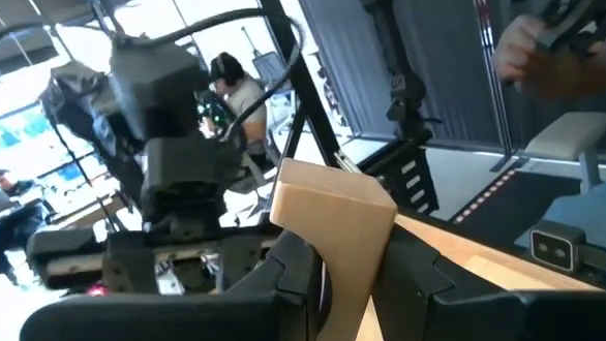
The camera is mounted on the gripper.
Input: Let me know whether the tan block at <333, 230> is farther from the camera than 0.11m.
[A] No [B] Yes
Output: A
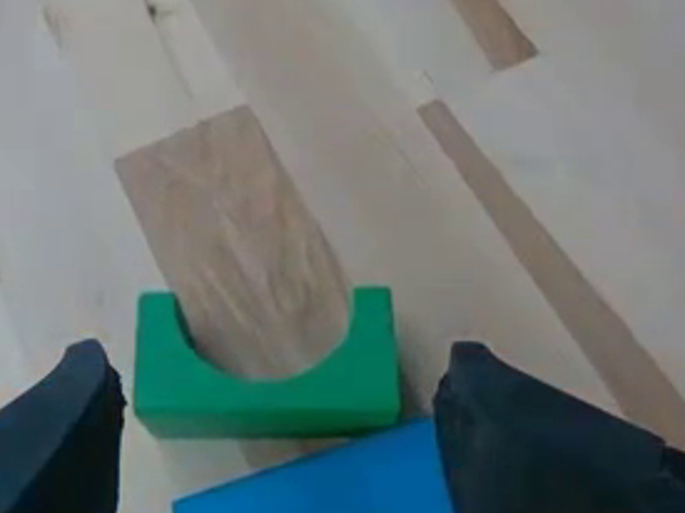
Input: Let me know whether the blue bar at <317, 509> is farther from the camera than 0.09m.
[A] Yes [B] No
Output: A
